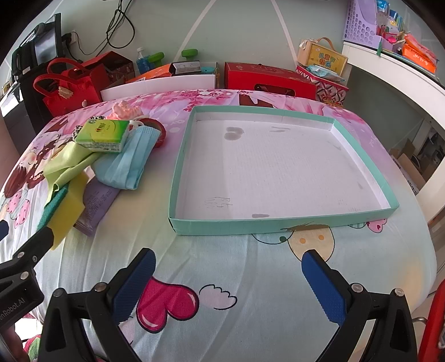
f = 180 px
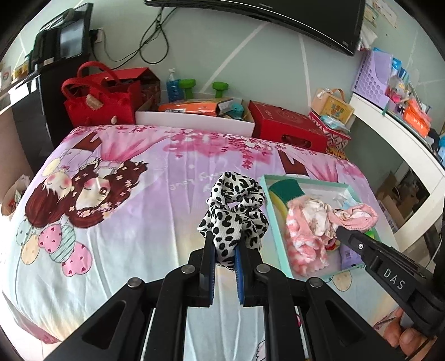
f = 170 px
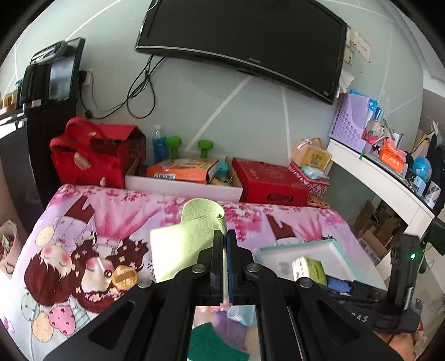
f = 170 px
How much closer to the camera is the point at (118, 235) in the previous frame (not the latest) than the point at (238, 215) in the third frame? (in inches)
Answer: 12 in
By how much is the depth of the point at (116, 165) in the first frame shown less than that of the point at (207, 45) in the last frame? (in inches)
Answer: 10 in
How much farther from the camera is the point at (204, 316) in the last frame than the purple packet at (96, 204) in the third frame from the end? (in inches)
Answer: 3 in
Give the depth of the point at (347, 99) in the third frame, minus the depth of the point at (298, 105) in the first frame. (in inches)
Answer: 10 in
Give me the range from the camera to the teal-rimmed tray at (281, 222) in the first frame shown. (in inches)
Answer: roughly 6 in
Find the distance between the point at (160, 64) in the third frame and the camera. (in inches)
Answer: roughly 22 in
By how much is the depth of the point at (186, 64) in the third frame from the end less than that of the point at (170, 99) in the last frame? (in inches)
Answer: 7 in
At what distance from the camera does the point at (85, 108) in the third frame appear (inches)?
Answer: roughly 22 in
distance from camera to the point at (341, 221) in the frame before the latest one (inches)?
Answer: roughly 5 in
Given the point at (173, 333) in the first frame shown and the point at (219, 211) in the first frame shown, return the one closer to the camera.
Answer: the point at (173, 333) in the first frame shown
